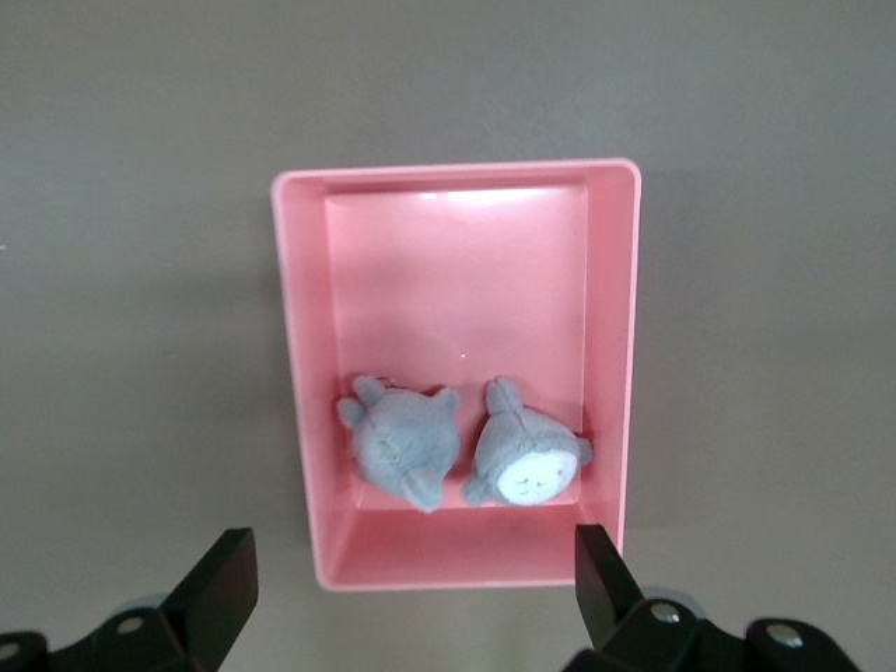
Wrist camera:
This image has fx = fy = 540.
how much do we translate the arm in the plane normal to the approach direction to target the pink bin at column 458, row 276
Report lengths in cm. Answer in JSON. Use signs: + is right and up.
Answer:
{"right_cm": 2.0, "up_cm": 7.7}
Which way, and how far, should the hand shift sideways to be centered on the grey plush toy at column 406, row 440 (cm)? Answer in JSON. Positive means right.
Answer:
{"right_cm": -2.2}
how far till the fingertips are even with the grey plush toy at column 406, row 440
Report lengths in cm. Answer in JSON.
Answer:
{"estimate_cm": 26.5}
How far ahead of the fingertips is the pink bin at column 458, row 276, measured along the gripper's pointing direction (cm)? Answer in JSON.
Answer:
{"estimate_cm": 31.3}
